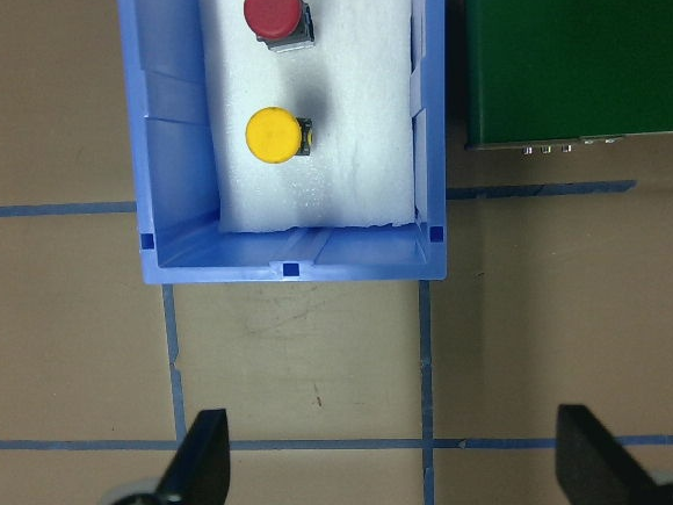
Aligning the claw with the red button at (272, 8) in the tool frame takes 6 centimeters to the left and 18 centimeters up.
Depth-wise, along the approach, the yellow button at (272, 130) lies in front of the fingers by 22 centimeters.
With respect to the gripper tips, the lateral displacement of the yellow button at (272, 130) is 7 centimeters to the left.
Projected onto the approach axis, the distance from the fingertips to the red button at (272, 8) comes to 22 centimeters.
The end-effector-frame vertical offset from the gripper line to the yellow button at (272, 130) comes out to 10 centimeters up.
